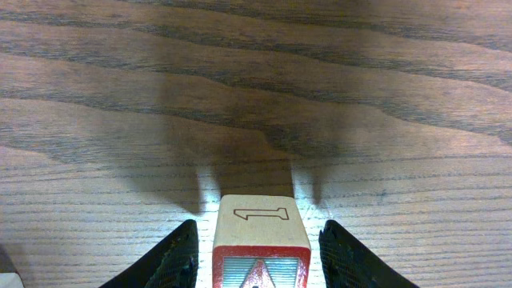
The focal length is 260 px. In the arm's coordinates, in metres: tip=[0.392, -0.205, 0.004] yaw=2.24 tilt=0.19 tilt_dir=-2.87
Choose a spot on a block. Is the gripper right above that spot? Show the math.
Block: pixel (262, 248)
Where the gripper would land: (255, 236)
Error right in the picture ≈ 0.000 m
Error up in the picture ≈ 0.009 m (measured in the arm's xy plane; from this camera angle, the point appears below the landing spot)
Picture right, in the arm's axes = (cos(yaw), sin(yaw)) = (cos(2.24), sin(2.24)) = (-0.620, 0.784)
Picture up, in the arm's axes = (-sin(yaw), cos(yaw)) = (-0.784, -0.620)
Move = error right × picture right + error up × picture up = 0.000 × (-0.620, 0.784) + 0.009 × (-0.784, -0.620) = (-0.007, -0.006) m
New position = tip + move = (0.392, -0.205) + (-0.007, -0.006) = (0.385, -0.211) m
Length of the move = √((-0.007)² + (-0.006)²) = 0.009 m
Lined up (within 0.02 m)? 0.009 < 0.02, so yes
